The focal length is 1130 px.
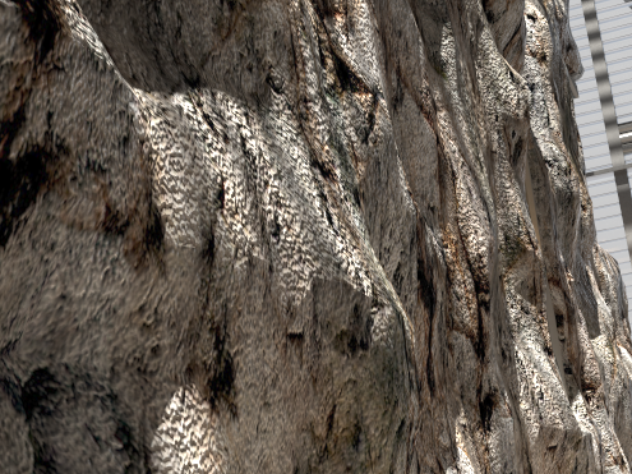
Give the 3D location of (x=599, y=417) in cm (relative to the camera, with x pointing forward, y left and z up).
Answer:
(976, -248, -158)

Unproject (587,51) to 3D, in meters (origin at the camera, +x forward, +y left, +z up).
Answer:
(17.97, -4.38, 2.99)

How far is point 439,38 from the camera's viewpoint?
685cm

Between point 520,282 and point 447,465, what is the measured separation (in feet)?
8.81

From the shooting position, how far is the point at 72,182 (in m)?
2.50

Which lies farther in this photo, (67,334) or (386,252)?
(386,252)

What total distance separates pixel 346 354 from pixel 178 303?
0.87 metres

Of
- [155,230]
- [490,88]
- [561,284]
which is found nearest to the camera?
[155,230]

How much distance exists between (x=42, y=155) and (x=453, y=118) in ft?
14.9

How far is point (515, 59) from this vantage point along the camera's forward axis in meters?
9.62

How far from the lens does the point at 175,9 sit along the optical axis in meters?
3.43

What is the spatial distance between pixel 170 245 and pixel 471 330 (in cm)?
330

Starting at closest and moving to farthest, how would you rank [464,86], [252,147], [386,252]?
1. [252,147]
2. [386,252]
3. [464,86]

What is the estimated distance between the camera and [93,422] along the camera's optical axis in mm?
2549

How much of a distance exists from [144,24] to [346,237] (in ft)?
3.28

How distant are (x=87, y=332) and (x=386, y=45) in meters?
3.22

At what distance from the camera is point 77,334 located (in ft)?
8.51

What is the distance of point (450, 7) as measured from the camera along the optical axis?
7.39 meters

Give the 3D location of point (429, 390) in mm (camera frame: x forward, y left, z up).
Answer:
(5061, -511, -688)

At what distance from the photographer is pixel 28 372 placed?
2.50 metres

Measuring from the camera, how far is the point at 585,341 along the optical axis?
32.6ft

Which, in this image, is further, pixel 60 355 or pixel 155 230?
pixel 155 230
